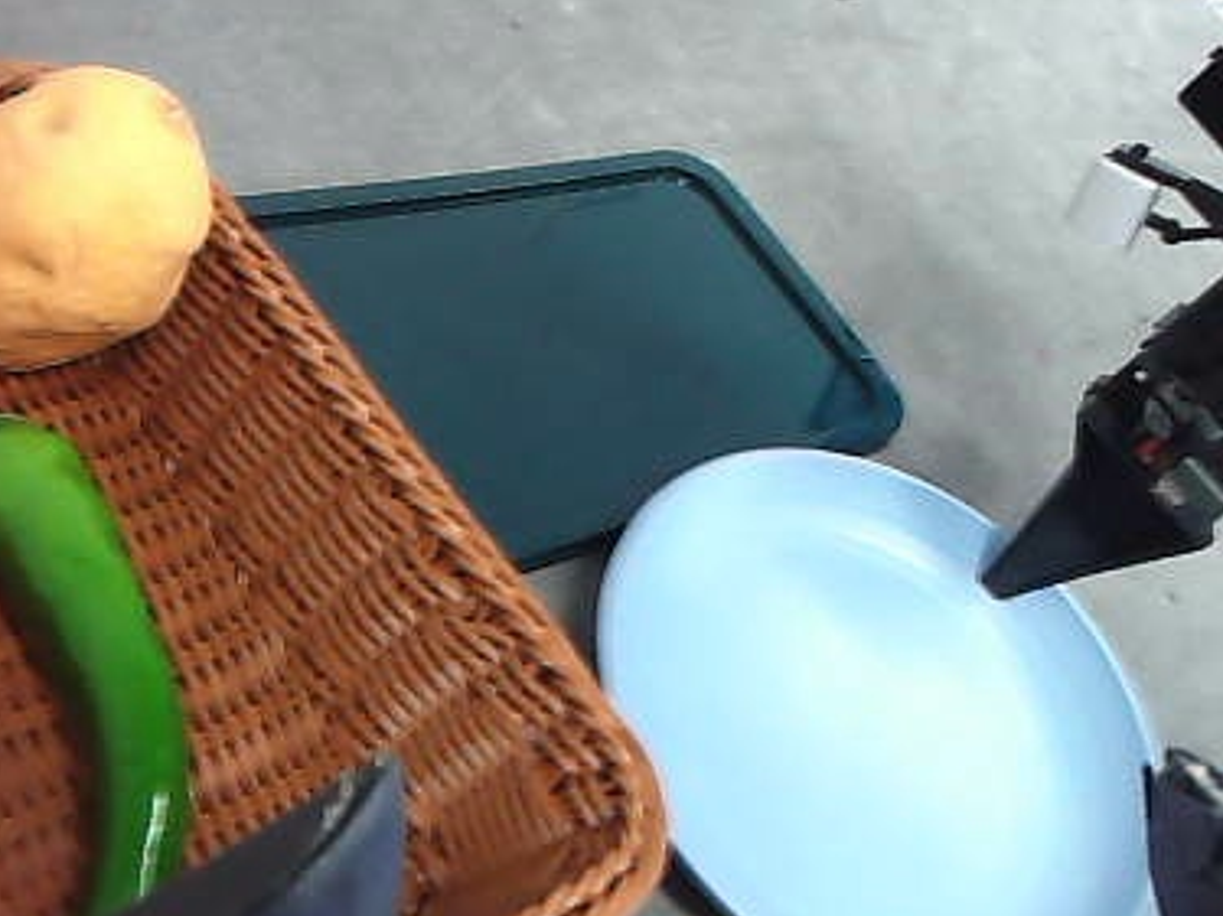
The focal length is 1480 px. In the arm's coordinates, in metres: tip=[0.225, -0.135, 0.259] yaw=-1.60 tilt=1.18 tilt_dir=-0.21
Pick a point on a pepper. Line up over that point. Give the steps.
Pepper: at (83, 620)
Where the gripper would land: below the picture
Error right in the picture ≈ -0.088 m
Error up in the picture ≈ 0.149 m
Picture right, in the arm's axes = (cos(yaw), sin(yaw)) = (cos(-1.60), sin(-1.60)) = (-0.029, -1.000)
Picture up, in the arm's axes = (-sin(yaw), cos(yaw)) = (1.000, -0.029)
Move = error right × picture right + error up × picture up = -0.088 × (-0.029, -1.000) + 0.149 × (1.000, -0.029) = (0.152, 0.084) m
New position = tip + move = (0.225, -0.135) + (0.152, 0.084) = (0.377, -0.051) m
Length of the move = √(0.152² + 0.084²) = 0.174 m
Already lined up (within 0.02 m)? 0.174 ≥ 0.02, so no
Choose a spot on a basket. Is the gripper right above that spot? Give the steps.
Basket: at (415, 669)
Where the gripper would land: below the picture
Error right in the picture ≈ -0.012 m
Error up in the picture ≈ 0.166 m
Picture right, in the arm's axes = (cos(yaw), sin(yaw)) = (cos(-1.60), sin(-1.60)) = (-0.029, -1.000)
Picture up, in the arm's axes = (-sin(yaw), cos(yaw)) = (1.000, -0.029)
Move = error right × picture right + error up × picture up = -0.012 × (-0.029, -1.000) + 0.166 × (1.000, -0.029) = (0.166, 0.007) m
New position = tip + move = (0.225, -0.135) + (0.166, 0.007) = (0.391, -0.128) m
Length of the move = √(0.166² + 0.007²) = 0.166 m
Lined up (within 0.02 m)? 0.166 ≥ 0.02, so no
